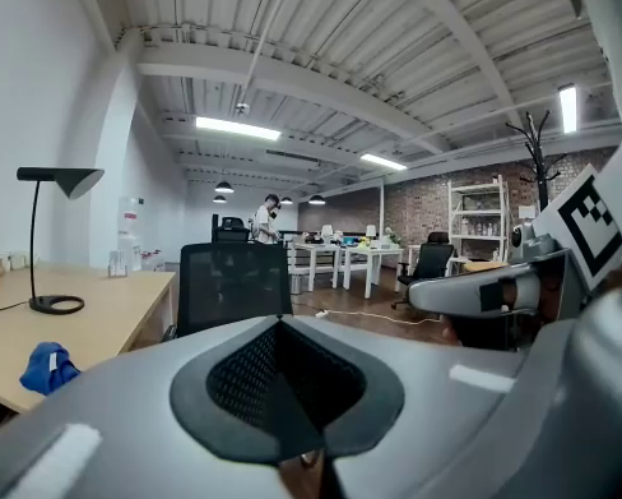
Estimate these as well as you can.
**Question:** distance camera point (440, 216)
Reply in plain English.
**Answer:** 4.31 meters from the camera.

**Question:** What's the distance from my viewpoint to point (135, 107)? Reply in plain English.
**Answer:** Point (135, 107) sits about 1.50 meters away.

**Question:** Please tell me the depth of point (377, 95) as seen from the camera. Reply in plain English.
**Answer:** 2.37 meters from the camera.

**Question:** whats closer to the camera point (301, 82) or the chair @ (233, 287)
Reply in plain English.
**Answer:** I'd say the chair @ (233, 287).

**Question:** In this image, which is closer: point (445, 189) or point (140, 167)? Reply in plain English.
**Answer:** Point (140, 167), I think.

